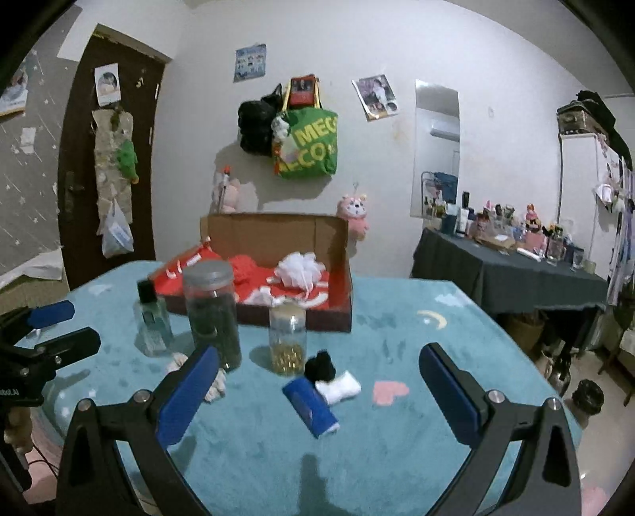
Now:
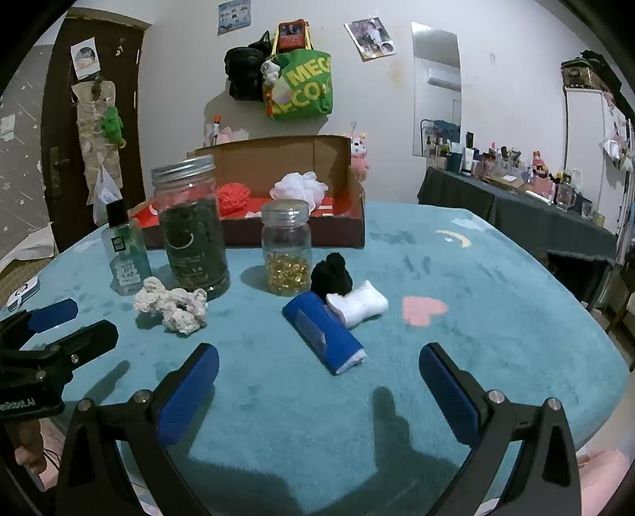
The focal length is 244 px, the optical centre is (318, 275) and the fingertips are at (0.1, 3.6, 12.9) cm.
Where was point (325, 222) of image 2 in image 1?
[319, 314]
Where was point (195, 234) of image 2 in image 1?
[218, 328]
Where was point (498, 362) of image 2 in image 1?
[443, 436]
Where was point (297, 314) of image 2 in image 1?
[293, 394]
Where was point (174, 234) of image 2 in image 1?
[201, 326]
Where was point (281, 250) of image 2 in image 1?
[283, 338]
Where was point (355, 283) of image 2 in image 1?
[337, 372]
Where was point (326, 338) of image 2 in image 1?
[313, 414]
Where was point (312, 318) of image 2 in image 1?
[303, 398]
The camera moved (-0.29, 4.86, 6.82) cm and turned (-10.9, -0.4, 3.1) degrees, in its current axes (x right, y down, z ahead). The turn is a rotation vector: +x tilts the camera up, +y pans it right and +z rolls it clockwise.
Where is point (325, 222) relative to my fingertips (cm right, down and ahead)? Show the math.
Match in image 1: (319, 314)
Lens distortion: small
Without the rotation = (319, 314) rotated by (10.9, 0.4, -3.1) degrees = (322, 267)
Parallax in y = 267 - 222 = 45 px
Pixels from centre = 267 - 275 = -8 px
Depth = (focal length · move down - pixels from centre · move ahead) / parallax = (244 · 4.86 - (-8) · 6.82) / 45 = (1185.84 - (-54.56)) / 45 = 1240.4 / 45 = 27.6 cm
Right of the camera ≈ 0.9 cm
Down from the camera ≈ -6.1 cm
Offset = (right, down, depth) - fingertips = (0.9, -6.1, 27.6) - (0.1, 3.6, 12.9) = (0.8, -9.7, 14.7) cm
Would closing now pinch that exact spot? no
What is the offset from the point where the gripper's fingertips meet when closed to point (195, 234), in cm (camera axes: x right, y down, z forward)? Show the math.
Match in image 1: (218, 328)
Lens distortion: too large to triangulate
Depth by eye ≈ 17.7 cm
Right of the camera ≈ -9.9 cm
Down from the camera ≈ -3.3 cm
Offset = (right, down, depth) - fingertips = (-9.9, -3.3, 17.7) - (0.1, 3.6, 12.9) = (-10.0, -6.9, 4.8) cm
Would closing now pinch that exact spot? no
